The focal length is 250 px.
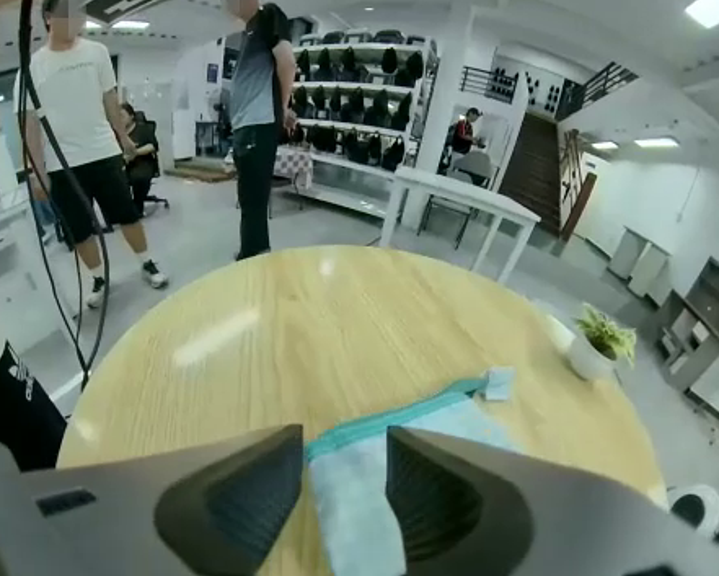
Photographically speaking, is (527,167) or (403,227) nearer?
(403,227)

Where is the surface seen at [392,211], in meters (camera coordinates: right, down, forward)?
(0.194, -0.451, 1.418)

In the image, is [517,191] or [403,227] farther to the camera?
[517,191]

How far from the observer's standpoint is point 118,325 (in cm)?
103.4

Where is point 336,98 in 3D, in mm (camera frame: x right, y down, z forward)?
(-213, -2050, 2308)

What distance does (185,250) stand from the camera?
1760 millimetres

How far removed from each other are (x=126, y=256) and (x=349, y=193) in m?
2.615

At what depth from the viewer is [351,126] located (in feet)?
7.683

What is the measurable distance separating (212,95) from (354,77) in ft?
11.623

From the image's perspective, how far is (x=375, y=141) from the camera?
2.393 m

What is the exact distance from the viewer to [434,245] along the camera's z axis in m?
2.709

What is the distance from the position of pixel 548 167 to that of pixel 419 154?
3520 mm

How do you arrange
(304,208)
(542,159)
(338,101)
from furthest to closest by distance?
(542,159), (304,208), (338,101)

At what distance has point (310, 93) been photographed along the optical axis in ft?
7.755

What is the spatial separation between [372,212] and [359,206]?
0.186 m

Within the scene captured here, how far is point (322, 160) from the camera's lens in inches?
103.46

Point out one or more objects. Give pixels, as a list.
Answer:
- small green plant (600, 338)
- round wooden table (220, 338)
- teal zipper (416, 413)

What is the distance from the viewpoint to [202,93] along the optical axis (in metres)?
3.546
